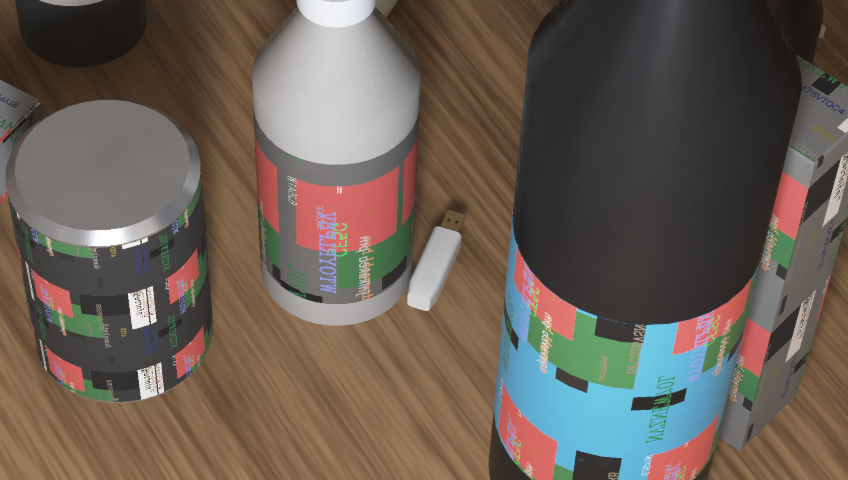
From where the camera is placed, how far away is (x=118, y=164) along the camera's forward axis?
2.700 ft

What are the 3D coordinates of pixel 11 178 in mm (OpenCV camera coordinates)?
(-156, -23, 819)

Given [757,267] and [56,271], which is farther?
[56,271]

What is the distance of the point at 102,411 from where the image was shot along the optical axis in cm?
88.4

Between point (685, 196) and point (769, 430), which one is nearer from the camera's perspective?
point (685, 196)

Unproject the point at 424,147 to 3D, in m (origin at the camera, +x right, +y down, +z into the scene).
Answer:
(0.000, -0.042, 0.980)

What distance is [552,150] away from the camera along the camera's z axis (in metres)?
0.686

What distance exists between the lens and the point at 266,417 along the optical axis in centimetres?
88.5

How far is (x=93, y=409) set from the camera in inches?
34.83

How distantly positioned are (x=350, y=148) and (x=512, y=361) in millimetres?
107

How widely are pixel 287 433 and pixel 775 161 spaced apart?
27.5cm

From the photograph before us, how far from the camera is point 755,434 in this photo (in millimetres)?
884

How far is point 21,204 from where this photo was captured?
2.662ft

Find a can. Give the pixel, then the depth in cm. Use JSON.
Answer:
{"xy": [112, 248], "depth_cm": 80.5}

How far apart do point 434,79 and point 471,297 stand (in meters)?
0.128

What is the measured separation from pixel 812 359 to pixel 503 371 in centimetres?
17.1

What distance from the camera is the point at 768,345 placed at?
2.705 ft

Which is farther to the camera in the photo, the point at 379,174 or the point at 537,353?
the point at 379,174
